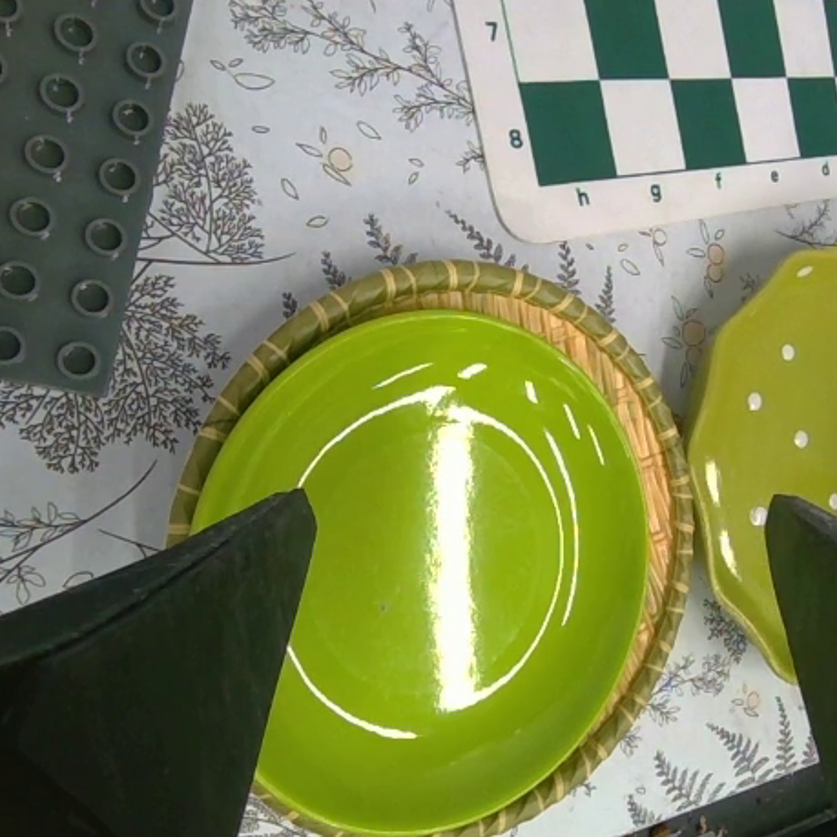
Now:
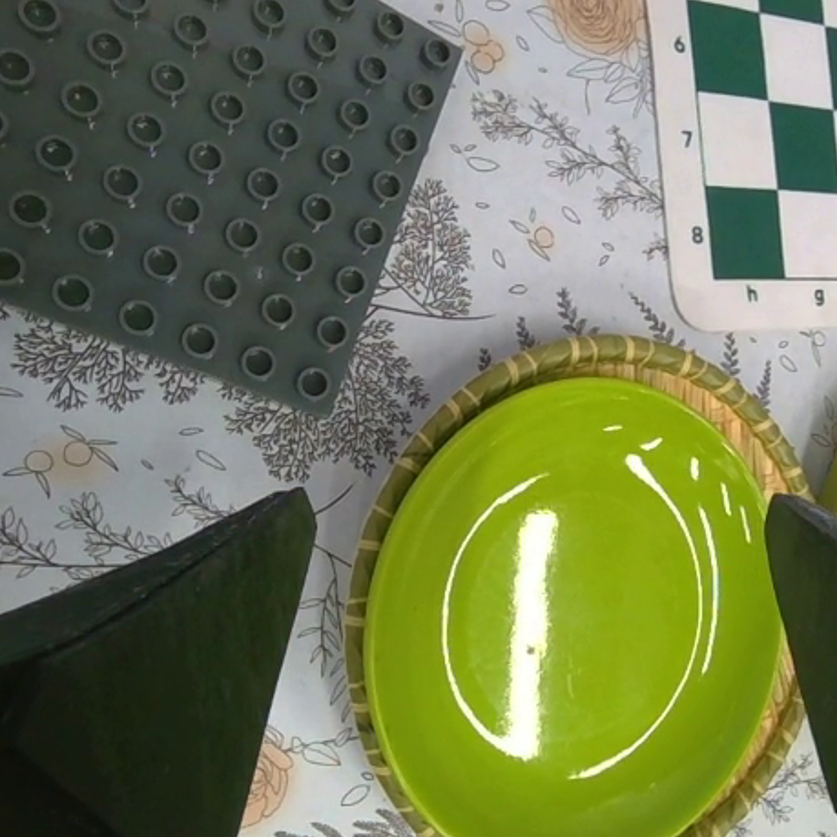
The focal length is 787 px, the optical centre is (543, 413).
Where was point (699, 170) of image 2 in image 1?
[510, 65]
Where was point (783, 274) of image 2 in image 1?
[614, 172]
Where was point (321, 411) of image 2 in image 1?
[96, 389]
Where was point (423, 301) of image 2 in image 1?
[206, 248]
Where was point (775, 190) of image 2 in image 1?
[597, 80]
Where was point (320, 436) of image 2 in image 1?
[104, 417]
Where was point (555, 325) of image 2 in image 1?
[366, 257]
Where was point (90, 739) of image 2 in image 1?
on the gripper
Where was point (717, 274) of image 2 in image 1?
[542, 179]
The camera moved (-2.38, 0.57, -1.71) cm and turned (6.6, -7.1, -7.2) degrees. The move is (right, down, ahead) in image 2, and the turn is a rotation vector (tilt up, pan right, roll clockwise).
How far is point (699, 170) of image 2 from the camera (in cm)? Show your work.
In image 1: (510, 65)
Lens distortion: small
Corrected for the turn = (510, 65) rotated by (-6.6, 7.1, 7.2) degrees = (644, 172)
Disparity in x = 644 - 699 = -55 px
Pixels from centre = 644 - 543 = 101 px
Depth = (focal length · move right - pixels from centre · move ahead) / disparity = (787 · (-2.38) - 101 · (-1.71)) / (-55) = (-1873.06 - (-172.71)) / (-55) = -1700.35 / (-55) = 30.9 cm
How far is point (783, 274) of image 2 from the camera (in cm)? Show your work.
In image 1: (614, 172)
Lens distortion: small
Corrected for the turn = (614, 172) rotated by (-6.6, 7.1, 7.2) degrees = (735, 281)
Disparity in x = 735 - 783 = -48 px
Pixels from centre = 735 - 543 = 192 px
Depth = (focal length · move right - pixels from centre · move ahead) / disparity = (787 · (-2.38) - 192 · (-1.71)) / (-48) = (-1873.06 - (-328.32)) / (-48) = -1544.74 / (-48) = 32.2 cm
